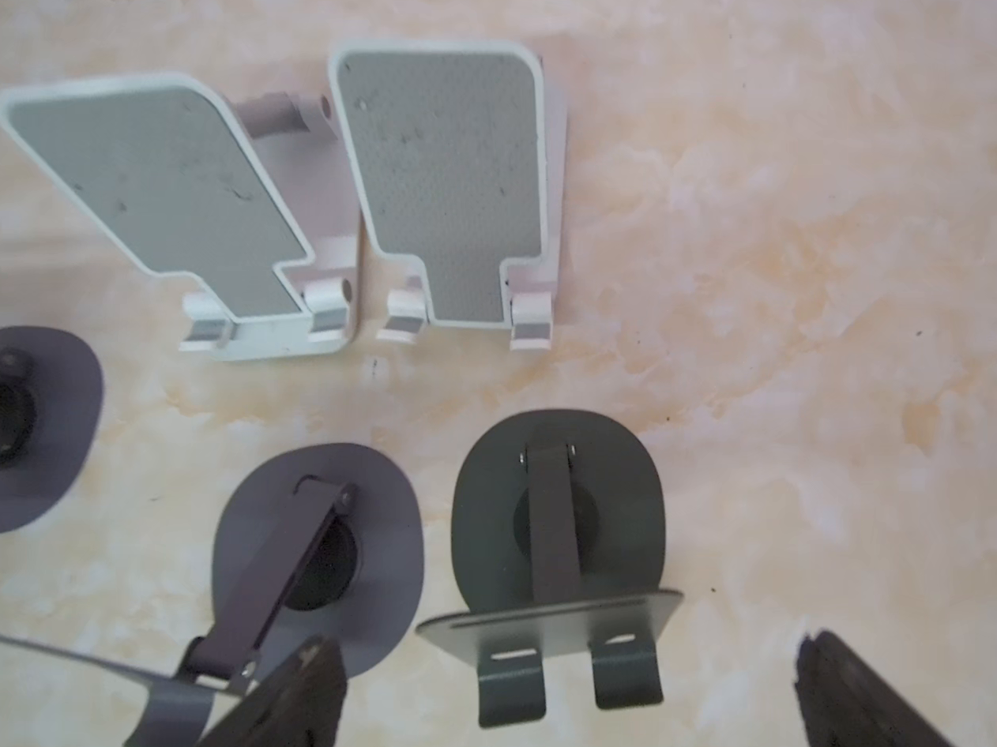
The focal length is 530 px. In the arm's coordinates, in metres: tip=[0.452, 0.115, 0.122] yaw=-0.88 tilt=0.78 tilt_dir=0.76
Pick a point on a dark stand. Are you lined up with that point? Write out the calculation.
Dark stand: at (556, 512)
Spot straight below the gripper: (578, 602)
Error right in the image ~ -0.007 m
Error up in the image ~ 0.029 m
Image right, in the arm's axes = (cos(yaw), sin(yaw)) = (cos(-0.88), sin(-0.88)) = (0.637, -0.771)
Image up, in the arm's axes = (-sin(yaw), cos(yaw)) = (0.771, 0.637)
Move = error right * image right + error up * image up = -0.007 * (0.637, -0.771) + 0.029 * (0.771, 0.637) = (0.018, 0.024) m
New position = tip + move = (0.452, 0.115) + (0.018, 0.024) = (0.470, 0.139) m
Length of the move = sqrt(0.018**2 + 0.024**2) = 0.030 m
Lined up (within 0.02 m)? 0.030 >= 0.02, so no
